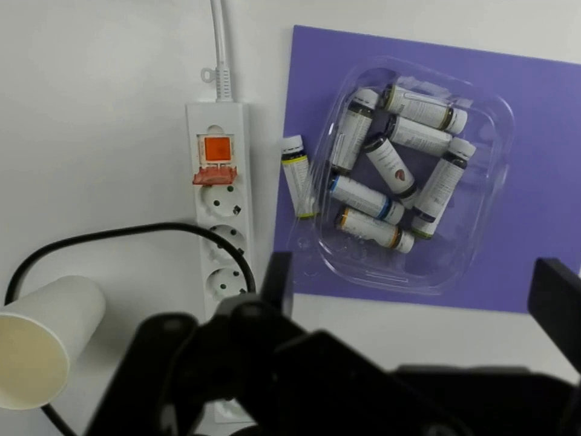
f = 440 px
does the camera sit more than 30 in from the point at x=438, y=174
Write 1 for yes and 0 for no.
0
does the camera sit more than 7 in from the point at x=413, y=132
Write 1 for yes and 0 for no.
1
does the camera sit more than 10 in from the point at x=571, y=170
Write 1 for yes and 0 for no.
1
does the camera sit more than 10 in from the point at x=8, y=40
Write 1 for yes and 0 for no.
1
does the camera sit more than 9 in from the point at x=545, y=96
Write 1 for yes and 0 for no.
1
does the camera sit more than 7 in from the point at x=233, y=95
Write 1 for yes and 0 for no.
1
